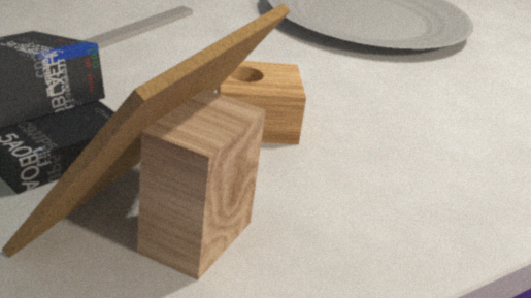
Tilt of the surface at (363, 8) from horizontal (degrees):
0 degrees
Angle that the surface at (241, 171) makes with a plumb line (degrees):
0 degrees
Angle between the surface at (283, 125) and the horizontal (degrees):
90 degrees
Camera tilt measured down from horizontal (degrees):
32 degrees
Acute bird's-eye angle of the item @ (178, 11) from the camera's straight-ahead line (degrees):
29 degrees
